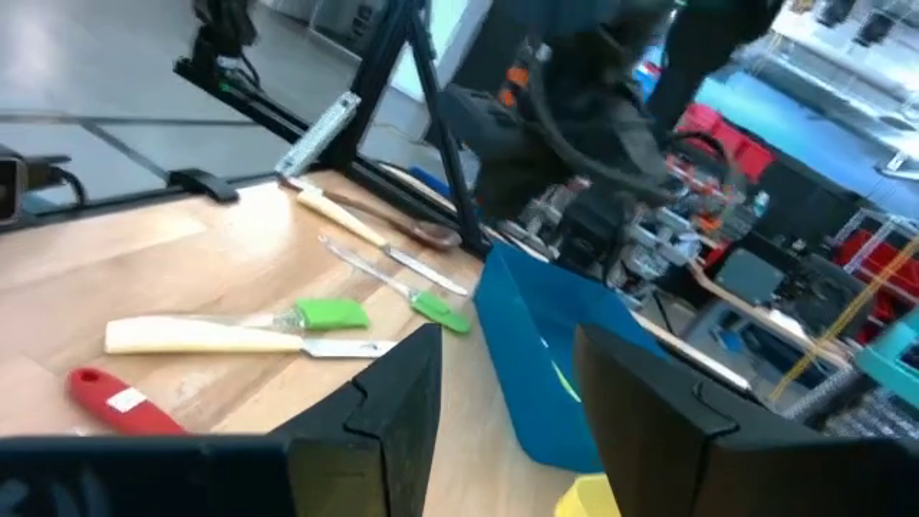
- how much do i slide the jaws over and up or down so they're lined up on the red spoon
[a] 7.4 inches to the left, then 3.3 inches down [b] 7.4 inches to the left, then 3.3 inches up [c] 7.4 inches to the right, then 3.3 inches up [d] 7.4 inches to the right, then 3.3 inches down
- a
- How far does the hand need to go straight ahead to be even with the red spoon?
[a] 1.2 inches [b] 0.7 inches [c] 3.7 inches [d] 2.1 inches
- c
